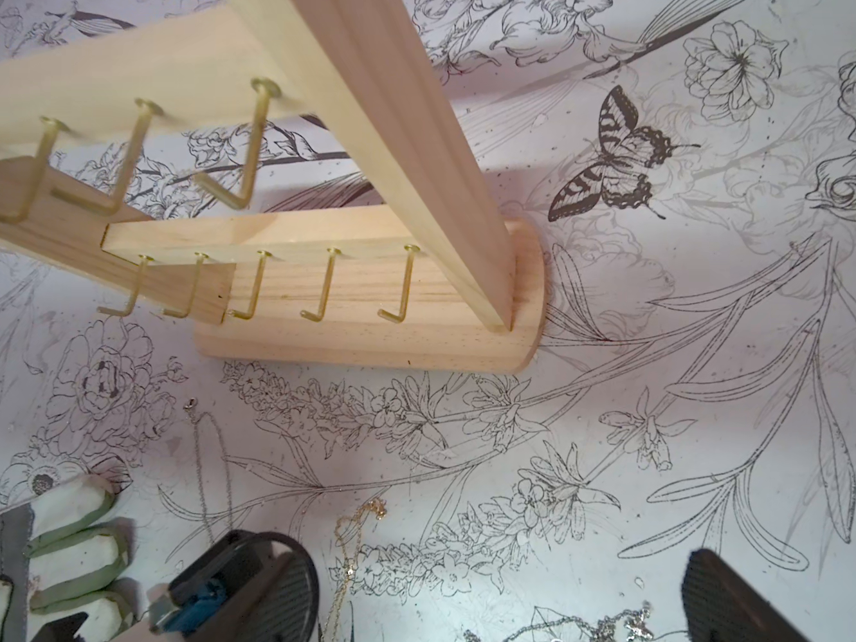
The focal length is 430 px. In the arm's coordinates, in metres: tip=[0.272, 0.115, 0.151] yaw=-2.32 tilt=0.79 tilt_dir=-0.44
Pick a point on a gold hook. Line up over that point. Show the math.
Gold hook: pixel (265, 87)
Going straight down, the gripper lands at: (574, 512)
Offset right in the picture: about -0.049 m
Offset up in the picture: about 0.104 m
Picture right, in the arm's axes = (cos(yaw), sin(yaw)) = (cos(-2.32), sin(-2.32)) = (-0.681, -0.732)
Picture up, in the arm's axes = (-sin(yaw), cos(yaw)) = (0.732, -0.681)
Move = offset right * picture right + offset up * picture up = -0.049 * (-0.681, -0.732) + 0.104 * (0.732, -0.681) = (0.109, -0.035) m
New position = tip + move = (0.272, 0.115) + (0.109, -0.035) = (0.381, 0.080) m
Length of the move = sqrt(0.109^2 + (-0.035)^2) = 0.114 m
Already lined up (within 0.02 m)? 0.114 >= 0.02, so no
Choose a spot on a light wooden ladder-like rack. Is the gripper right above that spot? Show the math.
Light wooden ladder-like rack: pixel (308, 42)
Going straight down, the gripper lands at: (574, 512)
Offset right in the picture: about -0.024 m
Offset up in the picture: about 0.095 m
Picture right, in the arm's axes = (cos(yaw), sin(yaw)) = (cos(-2.32), sin(-2.32)) = (-0.681, -0.732)
Picture up, in the arm's axes = (-sin(yaw), cos(yaw)) = (0.732, -0.681)
Move = offset right * picture right + offset up * picture up = -0.024 * (-0.681, -0.732) + 0.095 * (0.732, -0.681) = (0.086, -0.047) m
New position = tip + move = (0.272, 0.115) + (0.086, -0.047) = (0.358, 0.068) m
Length of the move = sqrt(0.086^2 + (-0.047)^2) = 0.098 m
Lined up (within 0.02 m)? 0.098 >= 0.02, so no
